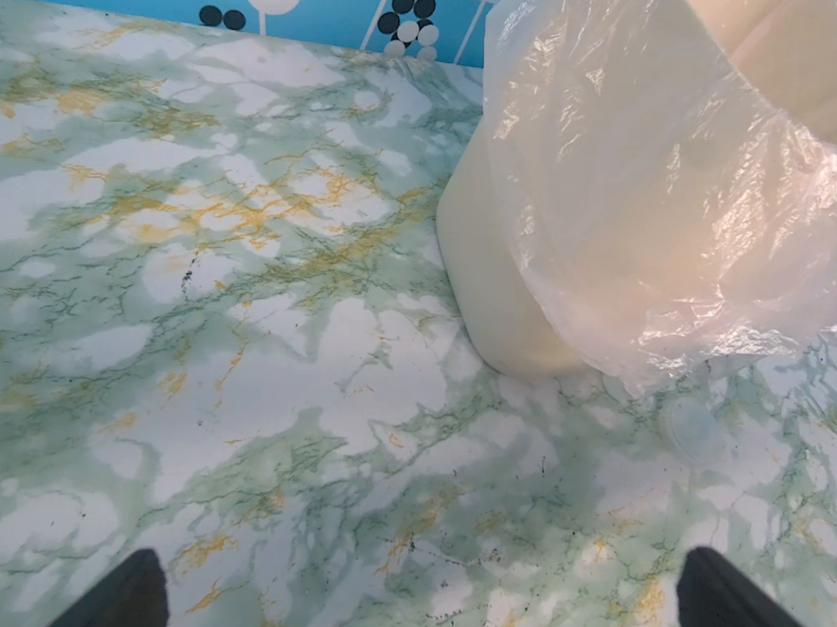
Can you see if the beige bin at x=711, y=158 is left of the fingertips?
nope
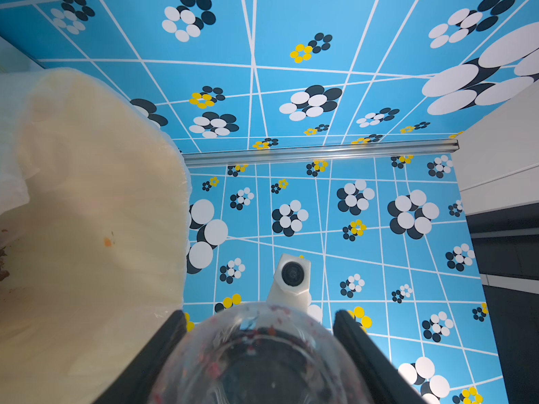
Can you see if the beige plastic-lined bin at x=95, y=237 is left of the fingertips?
yep
